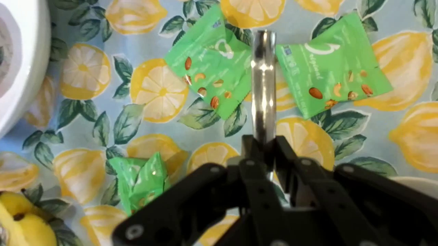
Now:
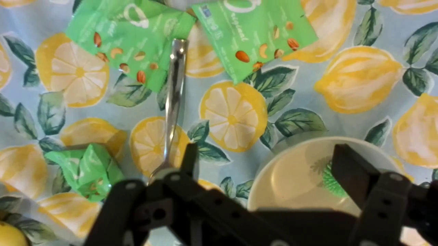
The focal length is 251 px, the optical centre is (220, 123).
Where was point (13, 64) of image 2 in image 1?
[112, 78]
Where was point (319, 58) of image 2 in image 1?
[393, 107]
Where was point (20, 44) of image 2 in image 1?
[124, 63]
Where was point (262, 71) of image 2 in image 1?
[333, 113]
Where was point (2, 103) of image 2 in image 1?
[90, 109]
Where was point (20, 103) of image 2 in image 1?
[104, 111]
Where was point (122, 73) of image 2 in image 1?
[199, 97]
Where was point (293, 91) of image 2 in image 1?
[364, 138]
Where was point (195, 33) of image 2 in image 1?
[272, 69]
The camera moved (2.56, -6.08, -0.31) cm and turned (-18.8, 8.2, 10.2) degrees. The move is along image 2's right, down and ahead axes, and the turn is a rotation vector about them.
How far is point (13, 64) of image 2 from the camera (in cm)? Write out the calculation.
In image 1: (112, 78)
Lens distortion: small
Corrected for the turn = (112, 78) rotated by (18.8, -8.2, -10.2) degrees = (34, 5)
Shift in y = 5 − 64 = -59 px
Pixels from centre = 5 − 123 = -118 px
Depth = (focal length × move down − pixels from centre × move ahead) ÷ shift = (251 × (-6.08) − (-118) × (-0.31)) ÷ (-59) = (-1526.08 − 36.58) ÷ (-59) = -1562.66 ÷ (-59) = 26.5 cm
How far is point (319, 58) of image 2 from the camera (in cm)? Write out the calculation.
In image 1: (393, 107)
Lens distortion: small
Corrected for the turn = (393, 107) rotated by (18.8, -8.2, -10.2) degrees = (345, -4)
Shift in y = -4 − 58 = -62 px
Pixels from centre = -4 − 123 = -127 px
Depth = (focal length × move down − pixels from centre × move ahead) ÷ shift = (251 × (-6.08) − (-127) × (-0.31)) ÷ (-62) = (-1526.08 − 39.37) ÷ (-62) = -1565.45 ÷ (-62) = 25.2 cm
